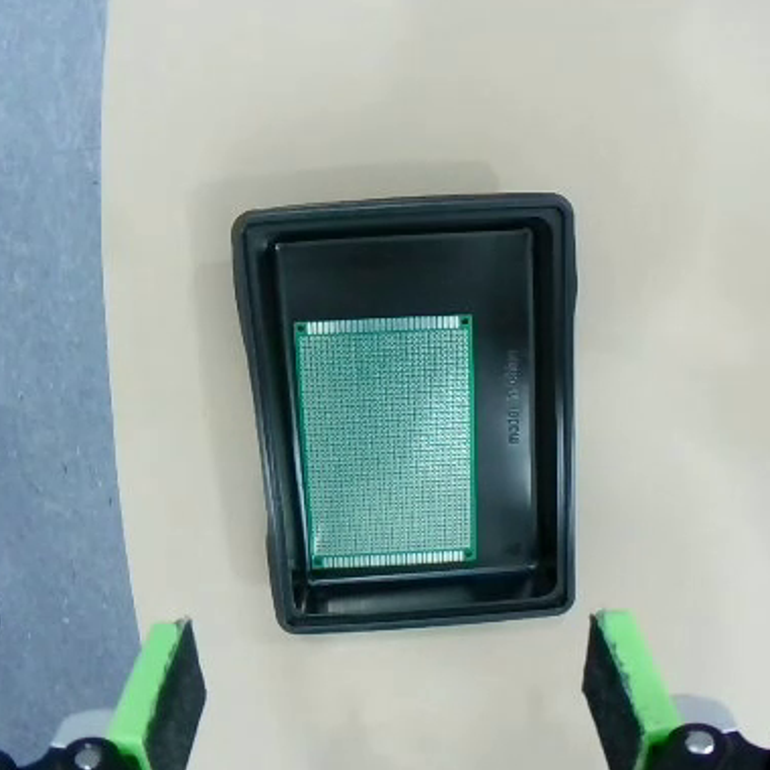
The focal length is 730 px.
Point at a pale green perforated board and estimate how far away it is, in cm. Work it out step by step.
Pixel: (386, 386)
Edge pixels: (382, 318), (394, 563)
Apparent span = sqrt((394 - 382)**2 + (563 - 318)**2) = 245 px
Real span ~ 11.7 cm
Depth = focal length * real span / apparent span = 730 * 11.7 / 245 = 34.9 cm
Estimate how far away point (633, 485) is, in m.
0.35
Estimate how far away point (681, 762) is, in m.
0.09
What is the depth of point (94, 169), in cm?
110.5
